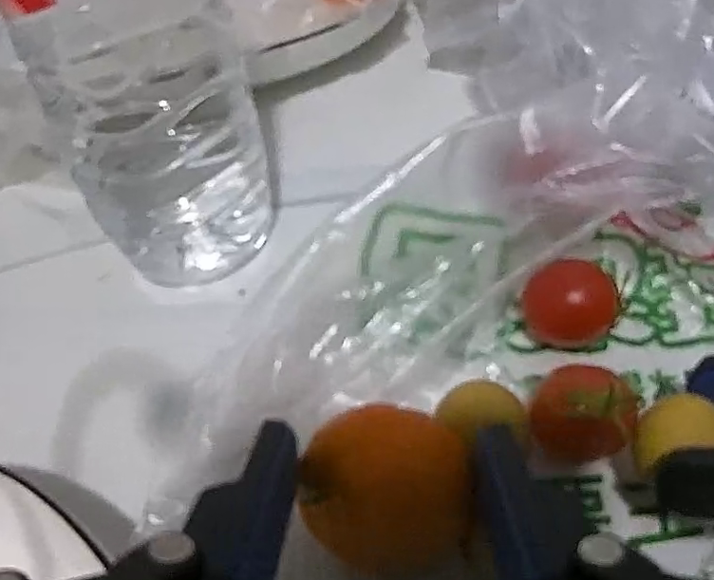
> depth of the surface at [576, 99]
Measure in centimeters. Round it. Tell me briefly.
I'd say 15 centimetres.
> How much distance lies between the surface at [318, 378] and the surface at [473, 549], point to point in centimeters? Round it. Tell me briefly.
Around 6 centimetres, point to point.
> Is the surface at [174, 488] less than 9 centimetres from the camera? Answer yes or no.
no
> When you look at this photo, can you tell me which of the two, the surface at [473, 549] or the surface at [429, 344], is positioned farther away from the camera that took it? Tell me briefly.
The surface at [429, 344], it's more distant.
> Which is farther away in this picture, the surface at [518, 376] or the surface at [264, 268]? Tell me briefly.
The surface at [264, 268] sits farther back.
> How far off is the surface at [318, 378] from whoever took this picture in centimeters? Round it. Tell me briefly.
The depth is 15 centimetres.
